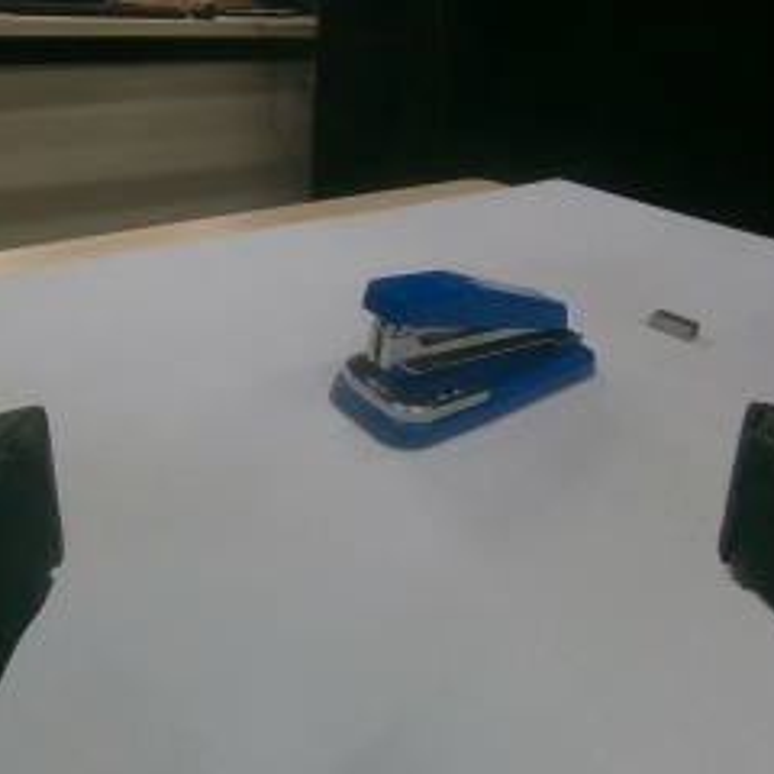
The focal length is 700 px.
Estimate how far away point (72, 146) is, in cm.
152.8
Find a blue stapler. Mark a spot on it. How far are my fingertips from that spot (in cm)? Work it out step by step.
Where the fingertips would meet: pixel (376, 433), depth ~ 11.4 cm
Blue stapler: pixel (475, 346), depth ~ 31.5 cm
Forward = object depth - fingertip depth = 31.5 - 11.4 = 20.1 cm
Right of the fingertips ~ 6.2 cm
Down from the fingertips ~ -2.6 cm
Straight-line distance = sqrt(forward**2 + right**2 + down**2) = sqrt(20.1**2 + 6.2**2 + (-2.6)**2) = 21.2 cm
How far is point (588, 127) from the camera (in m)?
1.026
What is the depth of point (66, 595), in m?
0.214
